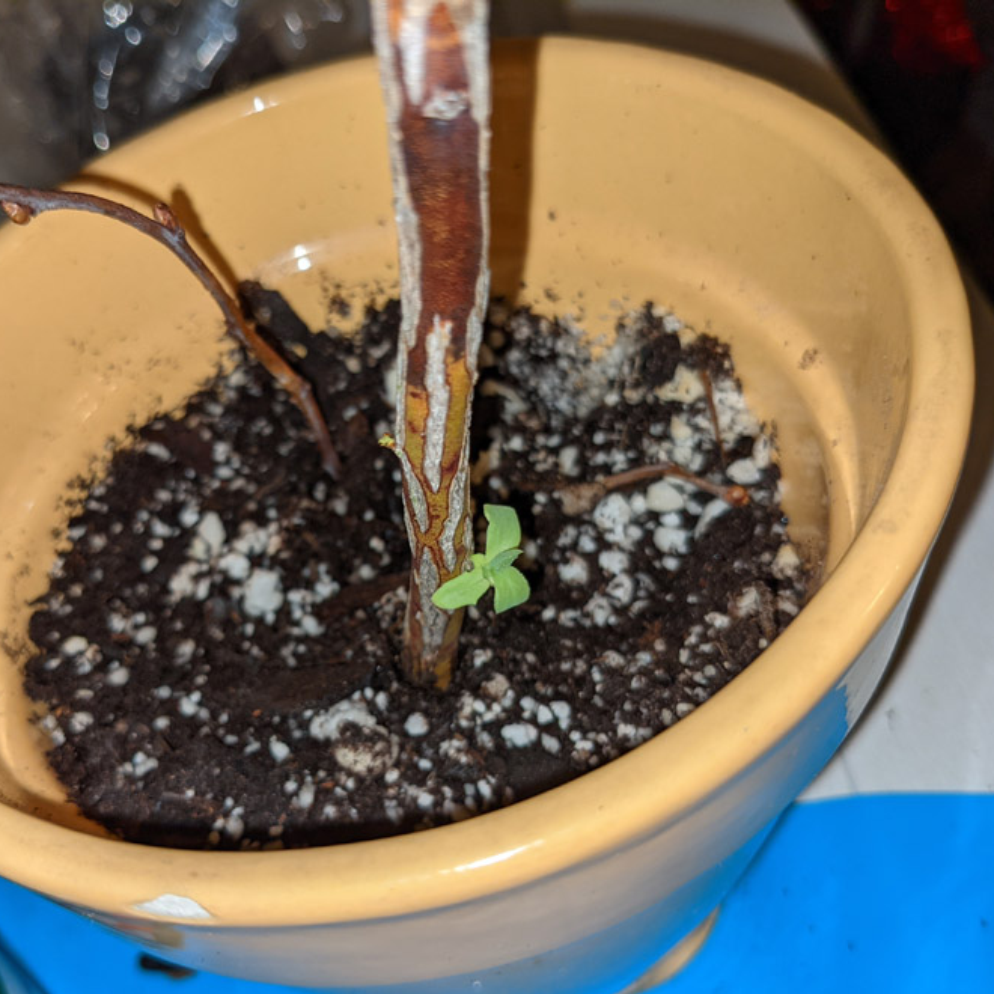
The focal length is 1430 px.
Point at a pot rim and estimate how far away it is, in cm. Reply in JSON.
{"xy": [538, 815], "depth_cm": 20.9}
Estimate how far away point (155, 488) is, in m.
0.327
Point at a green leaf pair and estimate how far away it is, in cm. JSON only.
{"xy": [490, 568], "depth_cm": 23.5}
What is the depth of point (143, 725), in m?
0.290
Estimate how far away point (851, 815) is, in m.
0.347
